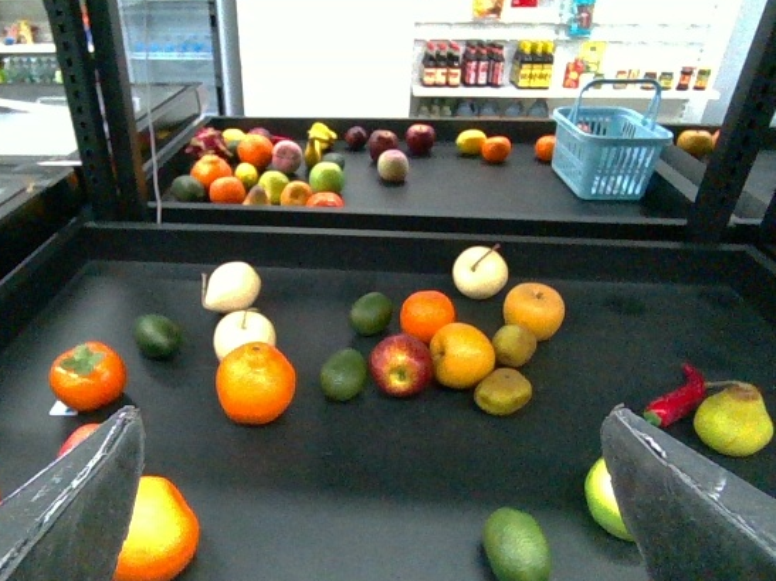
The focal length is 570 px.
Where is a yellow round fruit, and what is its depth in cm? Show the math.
Pixel: (460, 354)
Edges: (456, 321), (469, 387)
Apparent size = √((469 − 456)² + (387 − 321)²) = 67 px
True size ≈ 8.8 cm
Depth = focal length × true size ÷ apparent size = 570 × 8.8 ÷ 67 = 74.9 cm
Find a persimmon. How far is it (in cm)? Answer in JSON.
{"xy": [88, 373], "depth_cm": 67.6}
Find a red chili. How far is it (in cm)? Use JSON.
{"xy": [677, 397], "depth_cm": 69.2}
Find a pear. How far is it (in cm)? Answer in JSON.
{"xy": [731, 417], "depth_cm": 62.3}
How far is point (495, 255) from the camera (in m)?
0.930
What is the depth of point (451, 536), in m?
0.556
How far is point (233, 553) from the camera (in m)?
0.542
